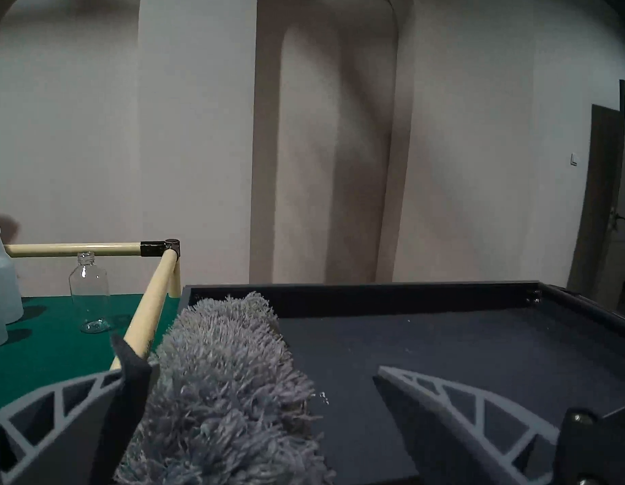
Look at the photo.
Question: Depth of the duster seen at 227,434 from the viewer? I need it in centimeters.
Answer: 13.9 cm.

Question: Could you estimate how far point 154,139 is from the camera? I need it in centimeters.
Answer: 134.8 cm.

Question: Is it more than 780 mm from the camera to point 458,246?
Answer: Yes.

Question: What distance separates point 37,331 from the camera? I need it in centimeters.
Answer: 46.8 cm.

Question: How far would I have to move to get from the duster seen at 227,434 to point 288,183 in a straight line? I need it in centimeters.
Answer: 168.9 cm.

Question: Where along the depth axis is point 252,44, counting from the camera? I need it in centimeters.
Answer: 140.7 cm.

